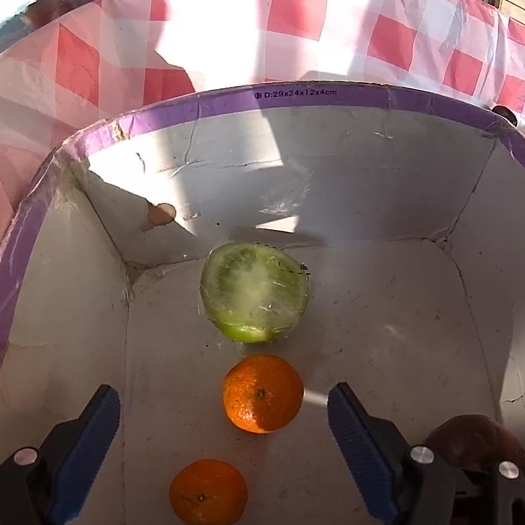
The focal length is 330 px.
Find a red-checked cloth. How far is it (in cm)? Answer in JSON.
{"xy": [280, 21], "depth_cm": 23.2}
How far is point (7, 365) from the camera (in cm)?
10.2
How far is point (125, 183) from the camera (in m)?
0.164
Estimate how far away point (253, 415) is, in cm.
15.4
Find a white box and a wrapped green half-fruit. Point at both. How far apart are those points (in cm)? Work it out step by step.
White box: pixel (333, 165), depth ≈ 16.8 cm
Wrapped green half-fruit: pixel (253, 290), depth ≈ 17.8 cm
Offset across the image ≈ 8.4 cm
Depth offset = 17.8 − 16.8 = 1.0 cm
Distance = √(offset across the image² + depth offset²) = √(8.4² + 1.0²) = 8.5 cm
